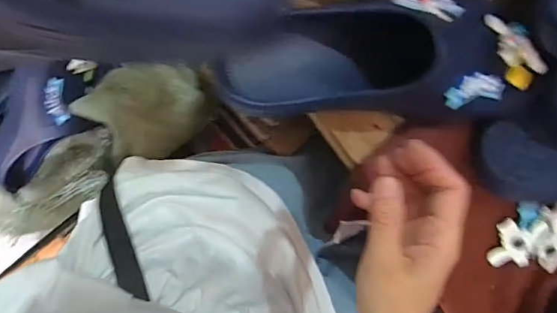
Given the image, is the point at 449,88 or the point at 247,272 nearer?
the point at 449,88

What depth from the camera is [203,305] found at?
0.401 m

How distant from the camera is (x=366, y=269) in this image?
30.7 cm

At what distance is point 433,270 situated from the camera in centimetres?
30.0

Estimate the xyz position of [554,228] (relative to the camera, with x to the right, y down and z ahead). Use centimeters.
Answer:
(27.5, 7.3, 48.5)

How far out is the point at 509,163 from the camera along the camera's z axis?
452mm

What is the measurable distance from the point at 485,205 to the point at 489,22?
7.23 inches

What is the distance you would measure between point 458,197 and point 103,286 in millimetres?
297

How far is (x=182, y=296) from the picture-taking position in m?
0.396

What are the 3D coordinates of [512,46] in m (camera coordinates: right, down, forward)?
(0.205, -0.097, 0.421)

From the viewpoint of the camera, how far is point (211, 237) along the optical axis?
1.541 ft

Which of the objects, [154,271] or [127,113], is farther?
[127,113]

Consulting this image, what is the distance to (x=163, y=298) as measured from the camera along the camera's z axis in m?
0.388

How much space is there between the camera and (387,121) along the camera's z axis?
0.453 meters

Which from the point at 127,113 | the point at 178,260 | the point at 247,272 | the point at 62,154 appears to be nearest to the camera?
the point at 178,260

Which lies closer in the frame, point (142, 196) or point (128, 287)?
point (128, 287)

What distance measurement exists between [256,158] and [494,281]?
29.6 cm

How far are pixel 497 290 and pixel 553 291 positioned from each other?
0.224 feet

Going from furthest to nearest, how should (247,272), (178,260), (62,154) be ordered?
(62,154)
(247,272)
(178,260)

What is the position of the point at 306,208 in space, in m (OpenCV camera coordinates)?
(0.035, 0.067, 0.583)

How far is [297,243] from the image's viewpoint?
540 millimetres

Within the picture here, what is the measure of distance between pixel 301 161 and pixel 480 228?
0.694 feet

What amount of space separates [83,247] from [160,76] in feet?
0.748
